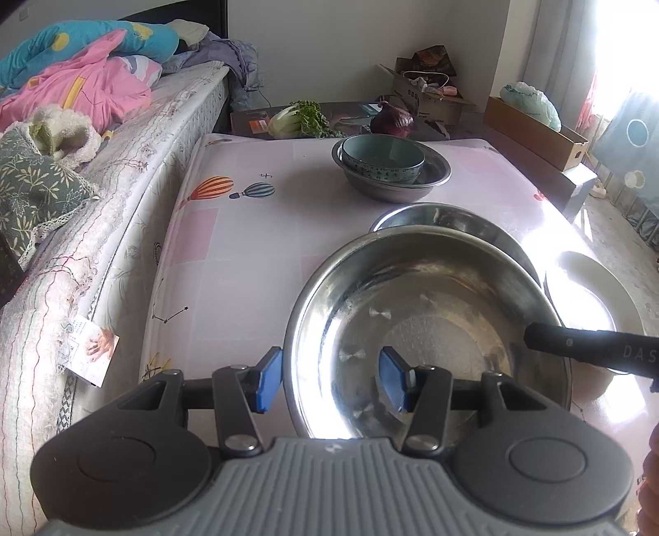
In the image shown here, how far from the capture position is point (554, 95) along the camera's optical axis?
104.8 centimetres

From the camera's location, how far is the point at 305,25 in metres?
1.31

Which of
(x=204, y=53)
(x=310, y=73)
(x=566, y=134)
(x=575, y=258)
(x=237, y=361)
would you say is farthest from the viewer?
(x=310, y=73)

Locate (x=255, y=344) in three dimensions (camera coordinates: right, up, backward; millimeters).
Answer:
(-67, -54, -258)

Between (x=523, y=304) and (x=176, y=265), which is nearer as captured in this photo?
(x=523, y=304)

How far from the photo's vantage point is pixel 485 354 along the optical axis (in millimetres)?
186

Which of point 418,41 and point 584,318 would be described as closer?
point 584,318

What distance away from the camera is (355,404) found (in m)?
0.16

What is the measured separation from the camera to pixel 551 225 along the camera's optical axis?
41.3cm

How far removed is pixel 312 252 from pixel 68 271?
26.3cm

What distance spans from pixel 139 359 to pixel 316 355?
0.34m

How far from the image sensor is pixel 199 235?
1.134ft

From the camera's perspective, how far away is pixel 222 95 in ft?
4.04

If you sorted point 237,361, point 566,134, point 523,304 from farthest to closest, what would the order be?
1. point 566,134
2. point 237,361
3. point 523,304

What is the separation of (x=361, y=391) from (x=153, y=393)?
11.8 centimetres

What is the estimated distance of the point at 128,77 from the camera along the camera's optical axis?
22.41 inches

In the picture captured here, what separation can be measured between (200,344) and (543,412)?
0.26 metres

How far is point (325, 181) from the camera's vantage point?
1.427 ft

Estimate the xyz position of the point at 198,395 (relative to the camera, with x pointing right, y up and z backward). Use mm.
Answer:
(-43, -37, -87)

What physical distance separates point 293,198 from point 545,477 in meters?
0.40

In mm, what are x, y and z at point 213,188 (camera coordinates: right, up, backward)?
(-177, 137, -416)

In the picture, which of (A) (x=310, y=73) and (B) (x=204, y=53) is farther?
(A) (x=310, y=73)

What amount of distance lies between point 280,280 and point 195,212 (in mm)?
176
